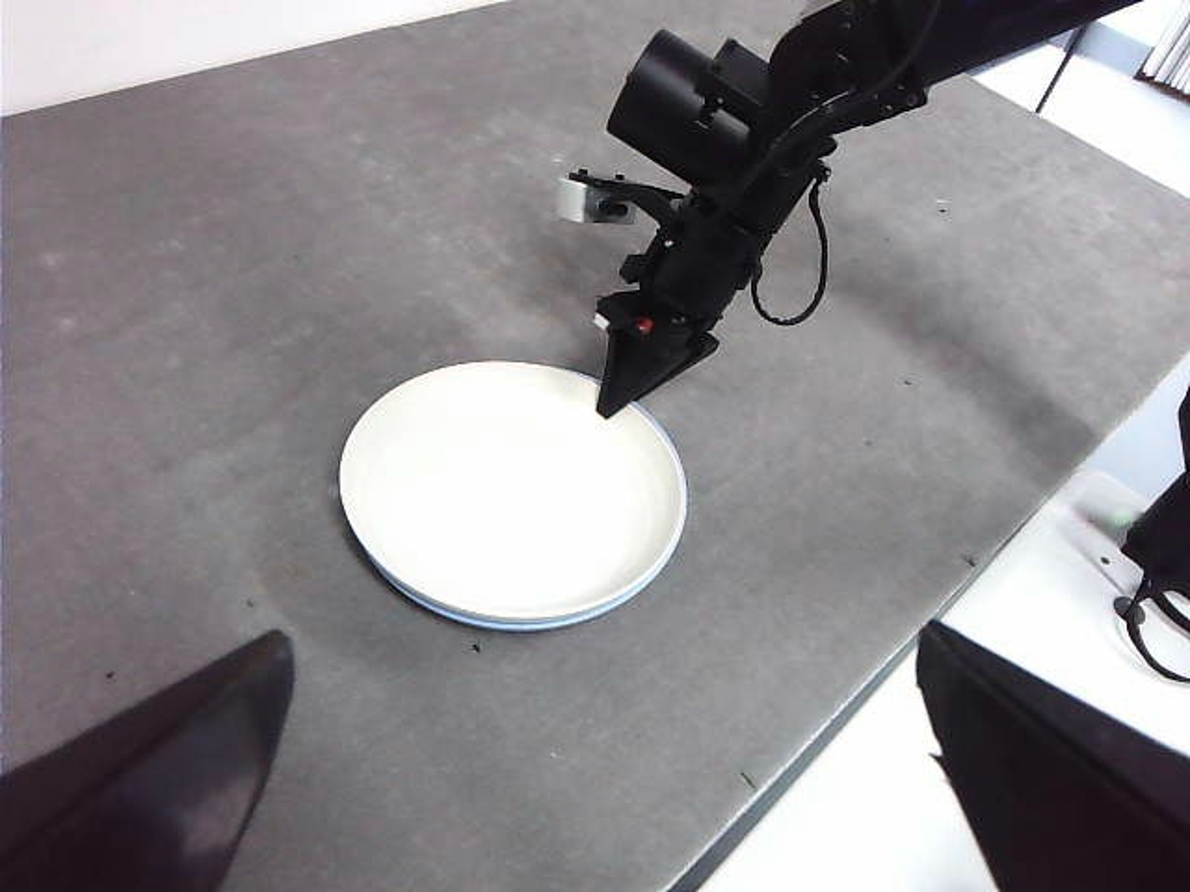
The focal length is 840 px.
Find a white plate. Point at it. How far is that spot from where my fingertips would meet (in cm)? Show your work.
Where the fingertips would meet: at (615, 649), depth ≈ 12.3 cm
White plate: at (512, 487), depth ≈ 52.7 cm
Ahead = object depth - fingertip depth = 52.7 - 12.3 = 40.4 cm
Right of the fingertips ≈ -6.1 cm
Down from the fingertips ≈ -0.4 cm
Straight-line distance = √(ahead² + right² + down²) = √(40.4² + (-6.1)² + (-0.4)²) = 40.9 cm
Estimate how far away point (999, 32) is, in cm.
38.7
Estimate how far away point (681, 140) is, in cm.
46.4
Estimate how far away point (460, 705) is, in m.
0.442
